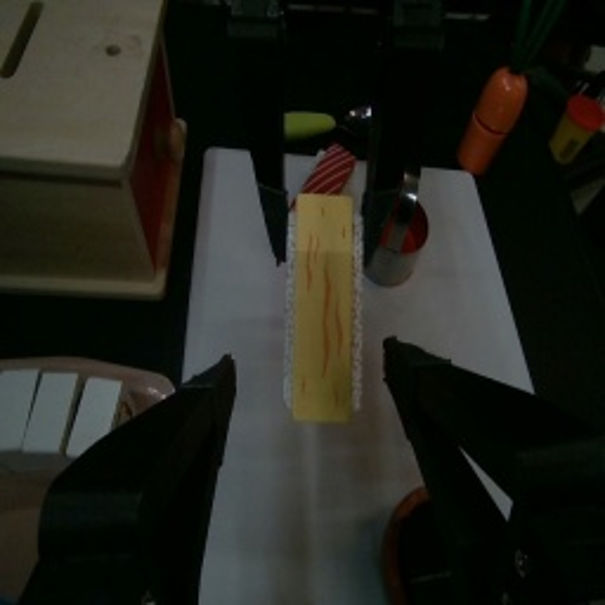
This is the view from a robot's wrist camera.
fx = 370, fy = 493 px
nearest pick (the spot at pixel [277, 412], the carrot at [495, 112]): spot at pixel [277, 412]
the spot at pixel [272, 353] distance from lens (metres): 0.291
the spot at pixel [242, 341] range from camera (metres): 0.291
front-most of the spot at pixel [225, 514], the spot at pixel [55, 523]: spot at pixel [55, 523]
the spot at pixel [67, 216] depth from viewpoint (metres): 0.239
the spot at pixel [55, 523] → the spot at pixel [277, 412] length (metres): 0.209
